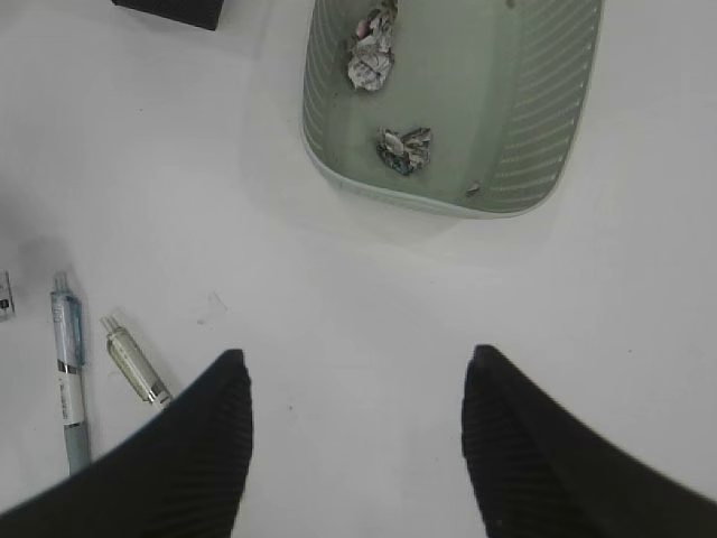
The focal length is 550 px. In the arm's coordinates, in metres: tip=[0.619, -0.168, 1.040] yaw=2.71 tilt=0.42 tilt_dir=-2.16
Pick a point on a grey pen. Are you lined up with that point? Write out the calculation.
Grey pen: pixel (65, 305)
Going straight down, the gripper lands at: (323, 279)
Error right in the picture ≈ -0.163 m
Error up in the picture ≈ -0.014 m
Picture right, in the arm's axes = (cos(yaw), sin(yaw)) = (cos(2.71), sin(2.71)) = (-0.908, 0.418)
Picture up, in the arm's axes = (-sin(yaw), cos(yaw)) = (-0.418, -0.908)
Move = error right × picture right + error up × picture up = -0.163 × (-0.908, 0.418) + (-0.014) × (-0.418, -0.908) = (0.154, -0.055) m
Goal = tip + move = (0.619, -0.168) + (0.154, -0.055) = (0.773, -0.223) m
Length of the move = √(0.154² + (-0.055)²) = 0.164 m
Lined up (within 0.02 m)? 0.164 ≥ 0.02, so no
